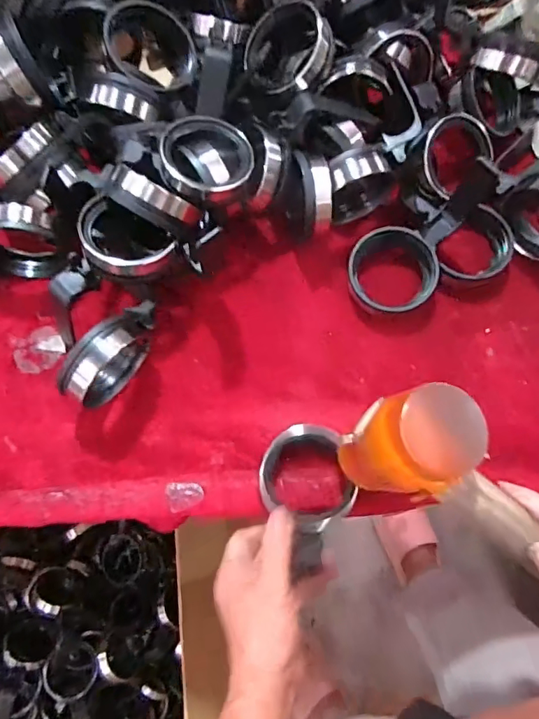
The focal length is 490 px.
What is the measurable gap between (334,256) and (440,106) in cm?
15.3

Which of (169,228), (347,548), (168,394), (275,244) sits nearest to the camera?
(169,228)

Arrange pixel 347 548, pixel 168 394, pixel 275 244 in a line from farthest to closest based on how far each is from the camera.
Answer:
pixel 347 548 > pixel 275 244 > pixel 168 394

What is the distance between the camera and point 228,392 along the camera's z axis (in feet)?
1.28

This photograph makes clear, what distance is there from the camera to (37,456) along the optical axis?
1.236ft

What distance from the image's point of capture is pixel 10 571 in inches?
29.68

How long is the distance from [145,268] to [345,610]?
2.887 ft

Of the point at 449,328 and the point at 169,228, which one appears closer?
the point at 169,228

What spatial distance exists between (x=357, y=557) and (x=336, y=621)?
0.13 m

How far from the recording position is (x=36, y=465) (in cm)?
37.4

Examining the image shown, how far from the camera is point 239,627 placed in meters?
0.32

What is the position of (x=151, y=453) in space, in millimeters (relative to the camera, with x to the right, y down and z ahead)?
(-92, 73, 381)

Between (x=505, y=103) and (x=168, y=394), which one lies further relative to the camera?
(x=505, y=103)

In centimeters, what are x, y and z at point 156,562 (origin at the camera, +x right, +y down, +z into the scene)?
(-18.5, 33.3, 80.4)

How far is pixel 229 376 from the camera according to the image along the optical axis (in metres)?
0.40

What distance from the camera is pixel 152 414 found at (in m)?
0.39

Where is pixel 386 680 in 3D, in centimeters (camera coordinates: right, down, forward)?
(22.8, 62.8, 95.5)

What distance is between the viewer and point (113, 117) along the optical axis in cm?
39.5

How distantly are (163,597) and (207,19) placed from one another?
77.2 cm

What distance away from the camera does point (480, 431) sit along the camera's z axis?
263mm

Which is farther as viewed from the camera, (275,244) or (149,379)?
(275,244)

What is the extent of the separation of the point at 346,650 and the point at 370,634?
2.27 inches

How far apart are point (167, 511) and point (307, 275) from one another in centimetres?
22.2
